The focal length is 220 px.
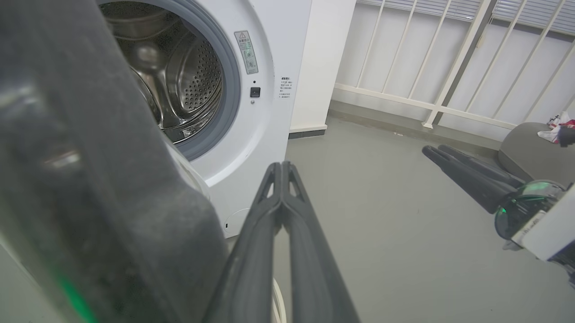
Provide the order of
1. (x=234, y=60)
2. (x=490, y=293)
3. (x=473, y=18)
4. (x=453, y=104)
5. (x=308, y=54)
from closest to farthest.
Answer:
(x=234, y=60)
(x=490, y=293)
(x=308, y=54)
(x=473, y=18)
(x=453, y=104)

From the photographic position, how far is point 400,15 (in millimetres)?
1485

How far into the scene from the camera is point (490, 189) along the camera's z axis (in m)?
0.186

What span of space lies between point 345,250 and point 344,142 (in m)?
0.783

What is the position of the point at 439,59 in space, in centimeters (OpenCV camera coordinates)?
(110.7, -68.9, 156.8)

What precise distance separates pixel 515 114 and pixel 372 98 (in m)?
1.025

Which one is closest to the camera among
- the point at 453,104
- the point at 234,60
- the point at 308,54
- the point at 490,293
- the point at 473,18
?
the point at 234,60

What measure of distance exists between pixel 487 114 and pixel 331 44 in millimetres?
1400

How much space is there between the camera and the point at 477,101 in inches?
63.16

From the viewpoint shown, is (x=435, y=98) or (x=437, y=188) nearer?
(x=437, y=188)

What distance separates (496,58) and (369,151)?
1.118 metres

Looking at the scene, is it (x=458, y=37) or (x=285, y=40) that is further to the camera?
(x=458, y=37)

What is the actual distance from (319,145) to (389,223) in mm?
593

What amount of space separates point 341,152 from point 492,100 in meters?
1.283

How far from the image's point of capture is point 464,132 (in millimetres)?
1754

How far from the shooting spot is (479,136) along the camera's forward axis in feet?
5.661

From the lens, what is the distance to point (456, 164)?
211mm

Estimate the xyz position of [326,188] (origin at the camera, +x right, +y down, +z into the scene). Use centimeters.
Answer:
(17.8, 15.4, 99.9)

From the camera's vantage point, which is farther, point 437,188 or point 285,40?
point 437,188

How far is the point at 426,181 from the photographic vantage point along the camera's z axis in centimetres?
118.8

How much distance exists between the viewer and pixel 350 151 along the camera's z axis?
4.307ft

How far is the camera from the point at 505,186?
0.589 ft

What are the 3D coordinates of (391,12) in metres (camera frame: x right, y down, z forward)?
(0.714, -0.983, 1.489)
